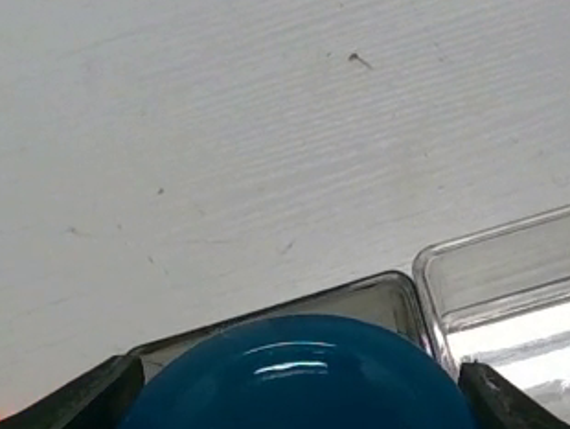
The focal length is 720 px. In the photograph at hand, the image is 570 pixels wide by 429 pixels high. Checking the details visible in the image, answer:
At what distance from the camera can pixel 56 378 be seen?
263 millimetres

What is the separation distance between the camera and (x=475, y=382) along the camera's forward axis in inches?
4.95

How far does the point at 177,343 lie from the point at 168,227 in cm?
9.0

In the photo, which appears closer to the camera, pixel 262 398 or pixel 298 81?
pixel 262 398

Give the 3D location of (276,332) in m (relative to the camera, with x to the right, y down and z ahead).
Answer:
(-0.001, 0.019, 0.118)

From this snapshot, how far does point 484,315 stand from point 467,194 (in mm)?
44

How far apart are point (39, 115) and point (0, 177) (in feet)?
0.097

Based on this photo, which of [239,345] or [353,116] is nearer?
[239,345]

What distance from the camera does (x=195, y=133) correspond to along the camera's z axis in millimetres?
284

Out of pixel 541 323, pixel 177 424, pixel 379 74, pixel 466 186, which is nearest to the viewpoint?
pixel 177 424

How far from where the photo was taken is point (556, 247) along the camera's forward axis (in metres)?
0.199

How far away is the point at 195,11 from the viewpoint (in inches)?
11.90

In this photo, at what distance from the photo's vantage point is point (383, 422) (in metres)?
0.107

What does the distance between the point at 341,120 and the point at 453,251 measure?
103 mm

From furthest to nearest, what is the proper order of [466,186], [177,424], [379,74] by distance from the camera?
1. [379,74]
2. [466,186]
3. [177,424]

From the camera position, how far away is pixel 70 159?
0.292 meters

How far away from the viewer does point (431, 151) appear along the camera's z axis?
0.260 m

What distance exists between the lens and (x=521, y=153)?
0.828 ft

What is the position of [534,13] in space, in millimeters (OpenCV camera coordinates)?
(92, -73, 269)

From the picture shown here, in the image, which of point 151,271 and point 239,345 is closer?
point 239,345

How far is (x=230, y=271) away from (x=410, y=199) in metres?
0.069

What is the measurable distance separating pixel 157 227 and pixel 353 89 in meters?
0.090

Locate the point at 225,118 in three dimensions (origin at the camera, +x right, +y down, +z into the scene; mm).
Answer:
(-22, -36, 283)
